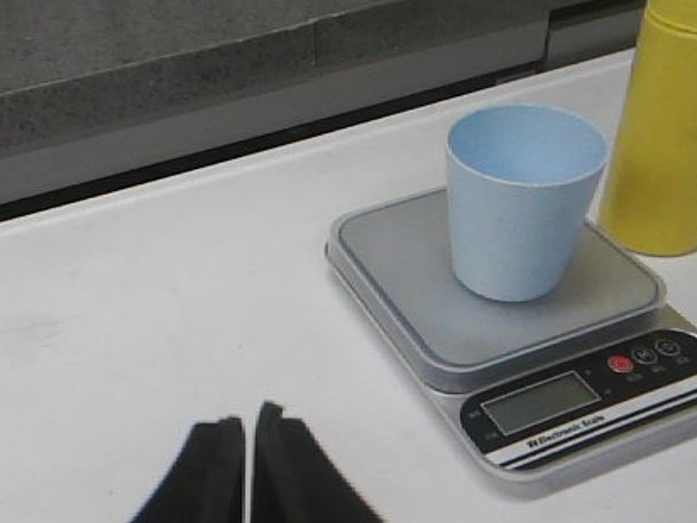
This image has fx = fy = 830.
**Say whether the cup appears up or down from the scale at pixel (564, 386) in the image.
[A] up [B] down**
A

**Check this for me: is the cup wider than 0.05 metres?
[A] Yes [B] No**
A

